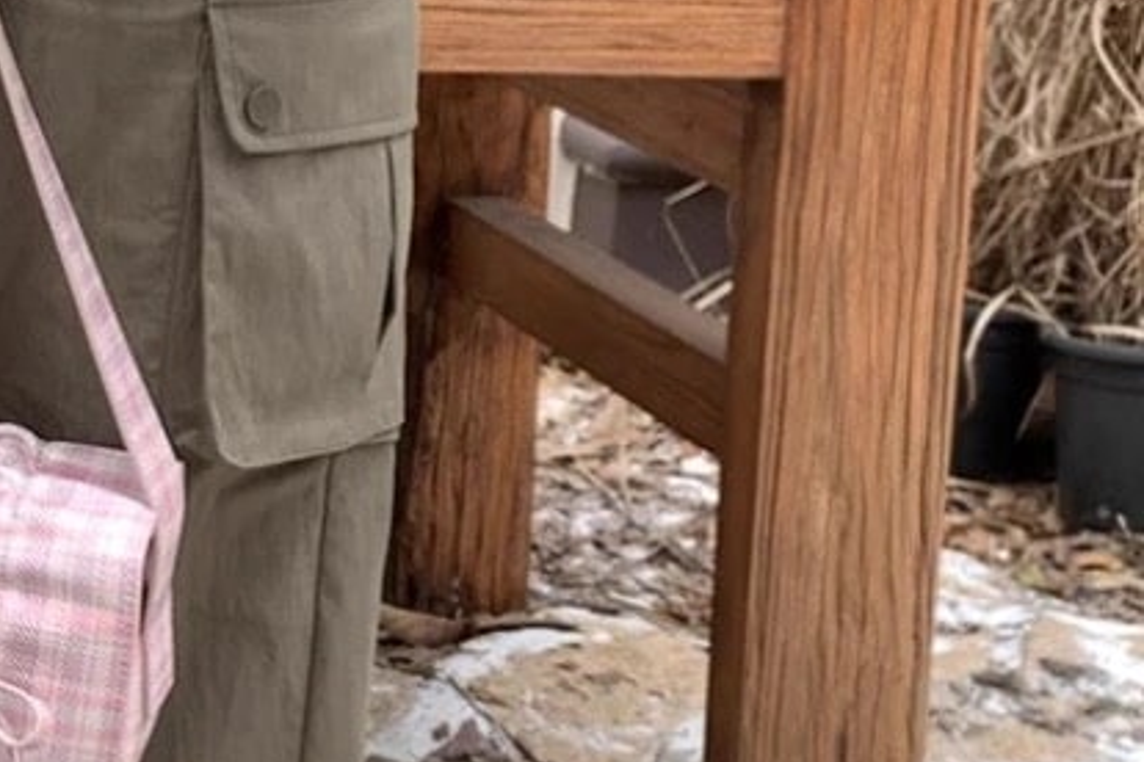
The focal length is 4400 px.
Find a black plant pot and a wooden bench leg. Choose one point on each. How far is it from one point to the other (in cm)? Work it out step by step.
Black plant pot: pixel (998, 398), depth ≈ 323.9 cm
Wooden bench leg: pixel (849, 324), depth ≈ 220.5 cm
Offset across the image ≈ 30.2 cm
Depth offset = 323.9 − 220.5 = 103.4 cm
Distance = √(offset across the image² + depth offset²) = √(30.2² + 103.4²) = 107.7 cm
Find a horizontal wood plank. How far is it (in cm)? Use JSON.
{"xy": [601, 15], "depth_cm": 214.7}
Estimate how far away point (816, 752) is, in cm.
225.7
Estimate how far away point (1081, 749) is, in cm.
262.2
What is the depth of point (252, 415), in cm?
164.9
